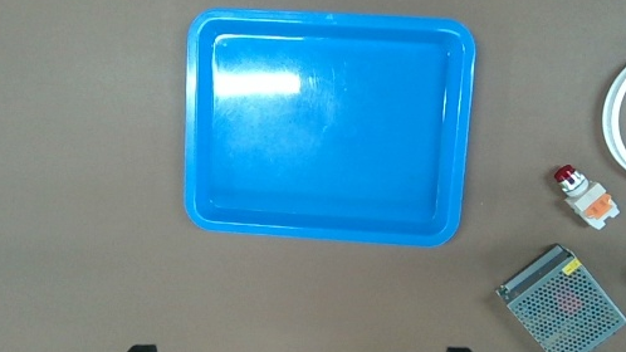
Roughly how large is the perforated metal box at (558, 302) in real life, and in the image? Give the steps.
Actual size ≈ 12.4 cm
Edge pixels: (528, 265), (595, 347)
Size in pixels = √((595 - 528)² + (347 - 265)²) = 106 px
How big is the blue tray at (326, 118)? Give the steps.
Actual size ≈ 33.3 cm
Edge pixels: (186, 115), (467, 134)
Size in pixels = √((467 - 186)² + (134 - 115)²) = 282 px
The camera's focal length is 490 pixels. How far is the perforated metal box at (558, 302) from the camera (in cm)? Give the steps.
Depth = focal length · actual size / size in pixels = 490 · 12.4 / 106 = 57.3 cm
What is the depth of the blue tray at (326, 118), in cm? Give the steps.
Depth = focal length · actual size / size in pixels = 490 · 33.3 / 282 = 57.9 cm
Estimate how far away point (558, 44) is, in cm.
57.3
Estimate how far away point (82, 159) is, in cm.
62.3
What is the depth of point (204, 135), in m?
0.598
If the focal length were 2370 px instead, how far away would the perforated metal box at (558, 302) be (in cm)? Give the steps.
Depth = focal length · actual size / size in pixels = 2370 · 12.4 / 106 = 277.2 cm
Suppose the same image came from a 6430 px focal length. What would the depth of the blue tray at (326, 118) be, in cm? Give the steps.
Depth = focal length · actual size / size in pixels = 6430 · 33.3 / 282 = 759.3 cm
